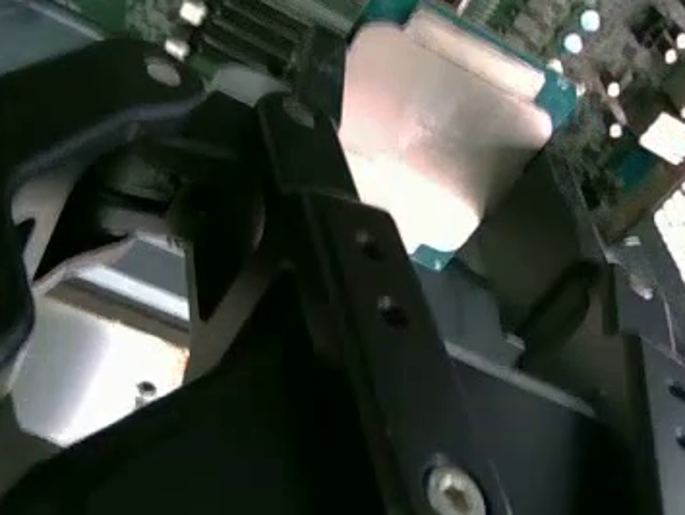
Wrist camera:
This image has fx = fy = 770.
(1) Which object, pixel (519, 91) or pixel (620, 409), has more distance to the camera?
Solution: Pixel (519, 91).
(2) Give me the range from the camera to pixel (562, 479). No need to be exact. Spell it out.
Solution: Three inches.
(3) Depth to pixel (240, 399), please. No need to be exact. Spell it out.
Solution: Three inches.
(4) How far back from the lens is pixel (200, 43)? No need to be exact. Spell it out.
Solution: Thirteen inches.
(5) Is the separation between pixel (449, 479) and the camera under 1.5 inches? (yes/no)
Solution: No.
